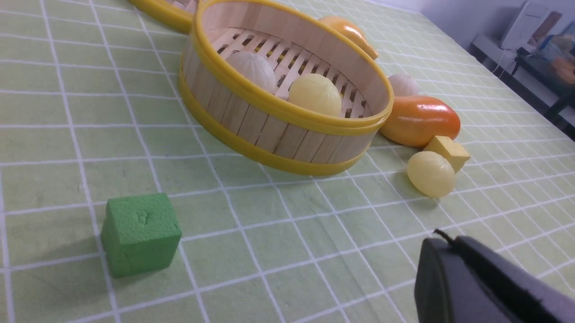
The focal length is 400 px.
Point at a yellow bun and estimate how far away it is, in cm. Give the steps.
Position in the image: (430, 169)
Opposite edges: (411, 157), (452, 190)
Size in the image = sqrt((452 - 411)^2 + (190 - 157)^2) = 53 px
Physical size ≈ 5.3 cm
Depth = focal length * physical size / size in the image = 400 * 5.3 / 53 = 40.0 cm
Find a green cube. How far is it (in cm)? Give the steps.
Position in the image: (140, 229)
Opposite edges: (101, 240), (179, 226)
Size in the image = sqrt((179 - 101)^2 + (240 - 226)^2) = 79 px
Physical size ≈ 4.9 cm
Depth = focal length * physical size / size in the image = 400 * 4.9 / 79 = 24.8 cm
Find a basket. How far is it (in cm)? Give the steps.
Position in the image: (302, 141)
Opposite edges: (189, 38), (372, 138)
Size in the image = sqrt((372 - 189)^2 + (138 - 38)^2) = 209 px
Physical size ≈ 19.2 cm
Depth = focal length * physical size / size in the image = 400 * 19.2 / 209 = 36.7 cm
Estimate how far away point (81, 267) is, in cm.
23.7
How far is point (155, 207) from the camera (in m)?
0.246
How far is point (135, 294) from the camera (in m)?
0.238
